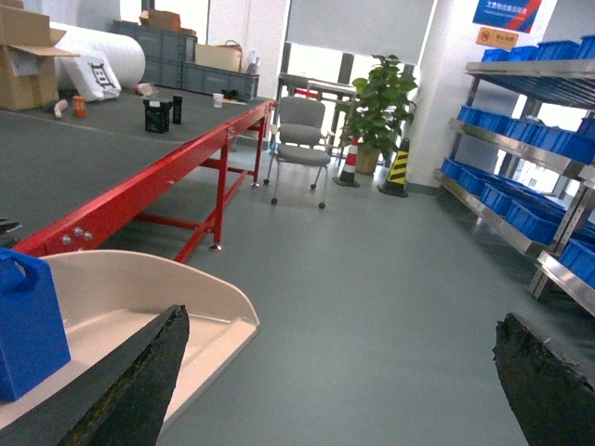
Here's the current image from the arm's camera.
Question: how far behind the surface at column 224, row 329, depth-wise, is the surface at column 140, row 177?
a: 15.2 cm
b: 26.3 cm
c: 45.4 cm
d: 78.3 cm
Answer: d

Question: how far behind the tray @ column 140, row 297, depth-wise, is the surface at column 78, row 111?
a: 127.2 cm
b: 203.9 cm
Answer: a

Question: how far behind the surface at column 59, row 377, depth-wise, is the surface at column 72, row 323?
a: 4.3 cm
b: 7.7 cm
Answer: a

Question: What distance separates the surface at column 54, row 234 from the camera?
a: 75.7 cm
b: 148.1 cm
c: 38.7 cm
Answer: a

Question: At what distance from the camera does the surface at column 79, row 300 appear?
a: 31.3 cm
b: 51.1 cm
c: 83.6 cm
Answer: a

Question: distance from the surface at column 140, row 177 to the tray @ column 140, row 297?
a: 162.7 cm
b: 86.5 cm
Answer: b

